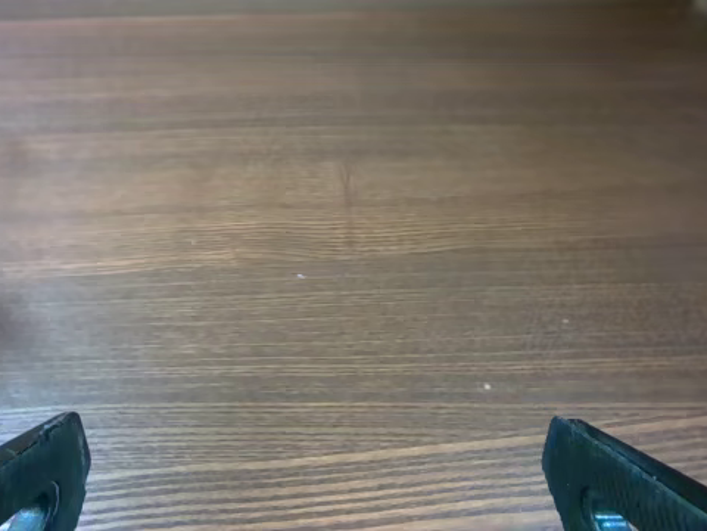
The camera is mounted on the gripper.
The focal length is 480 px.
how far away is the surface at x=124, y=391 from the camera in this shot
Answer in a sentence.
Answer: Measured from the camera, the surface at x=124, y=391 is 23 cm away.
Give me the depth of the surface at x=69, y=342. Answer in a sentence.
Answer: From the viewpoint of this photo, the surface at x=69, y=342 is 25 cm away.
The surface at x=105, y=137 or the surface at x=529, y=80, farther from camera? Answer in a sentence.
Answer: Between the surface at x=105, y=137 and the surface at x=529, y=80, the object deeper in the scene is the surface at x=529, y=80.
